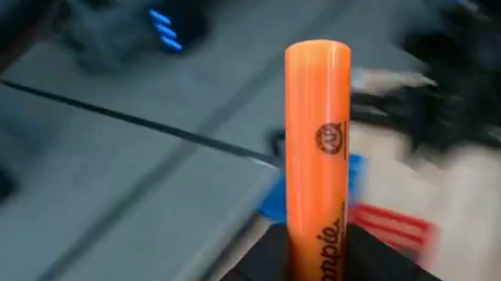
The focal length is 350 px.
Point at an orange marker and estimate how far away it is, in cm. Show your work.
Location: (318, 58)
Edge pixels: (287, 206), (346, 206)
Size in the image = 346 - 287 = 59 px
True size ~ 1.6 cm
Depth = focal length * true size / size in the image = 350 * 1.6 / 59 = 9.5 cm
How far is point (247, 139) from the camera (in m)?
2.27
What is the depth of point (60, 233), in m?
1.98
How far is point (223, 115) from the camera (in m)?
2.55
